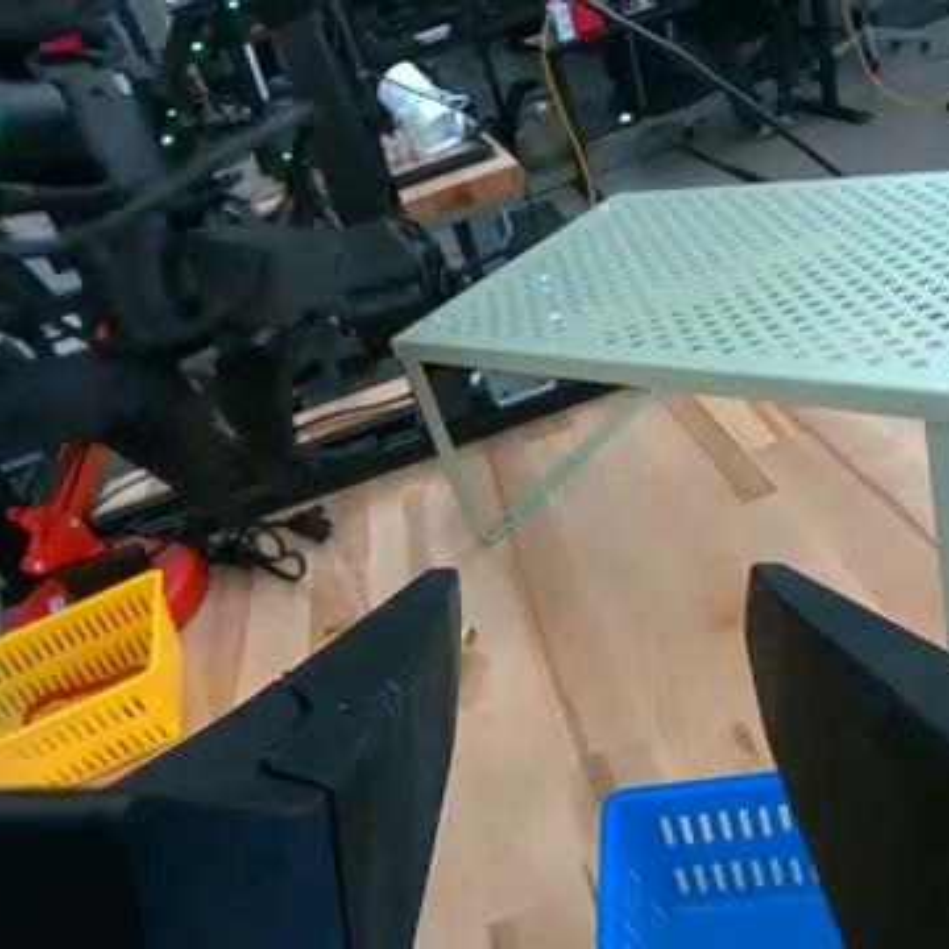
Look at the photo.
**How deep is the blue bin located at (x=707, y=871) relative to the fingertips, in the gripper's pointing direction (cm)?**
14.8

**What's the planar correction from the current tool axis to the blue bin located at (x=707, y=871) (cm)? Positive means left and up.**
(-5.1, -19.4)

